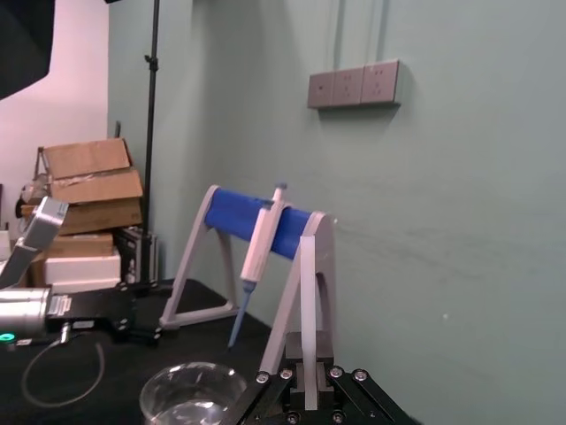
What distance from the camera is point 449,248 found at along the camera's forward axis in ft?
2.275

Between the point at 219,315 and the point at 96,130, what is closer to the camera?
the point at 219,315

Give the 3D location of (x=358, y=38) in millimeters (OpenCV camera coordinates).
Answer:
(173, -432, 833)

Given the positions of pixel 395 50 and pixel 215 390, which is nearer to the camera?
pixel 215 390

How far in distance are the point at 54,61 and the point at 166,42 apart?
1.029 meters

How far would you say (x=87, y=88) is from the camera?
2.252 metres

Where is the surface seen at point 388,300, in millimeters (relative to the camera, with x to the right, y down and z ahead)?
(234, 189, 798)

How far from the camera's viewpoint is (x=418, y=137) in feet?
2.403

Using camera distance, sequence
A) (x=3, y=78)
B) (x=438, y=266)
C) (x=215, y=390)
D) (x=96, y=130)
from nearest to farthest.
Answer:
(x=215, y=390) < (x=438, y=266) < (x=3, y=78) < (x=96, y=130)

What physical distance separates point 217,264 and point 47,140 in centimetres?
163.6

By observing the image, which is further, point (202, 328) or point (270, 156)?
point (270, 156)

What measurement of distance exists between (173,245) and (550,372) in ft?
4.668

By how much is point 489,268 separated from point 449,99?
33.5cm

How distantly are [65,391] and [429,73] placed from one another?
2.718ft

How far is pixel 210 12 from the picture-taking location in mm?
1309

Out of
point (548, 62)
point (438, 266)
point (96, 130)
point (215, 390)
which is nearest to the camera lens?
point (215, 390)

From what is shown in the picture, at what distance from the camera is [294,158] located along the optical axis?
100.5 cm

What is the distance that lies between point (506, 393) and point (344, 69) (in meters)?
0.748

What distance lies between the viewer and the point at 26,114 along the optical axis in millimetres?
2098

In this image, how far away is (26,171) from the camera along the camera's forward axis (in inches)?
84.82

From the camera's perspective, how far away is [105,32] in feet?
7.351

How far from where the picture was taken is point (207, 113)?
4.431ft

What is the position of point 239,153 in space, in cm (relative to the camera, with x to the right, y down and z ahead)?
(-16.4, -22.3, 120.5)
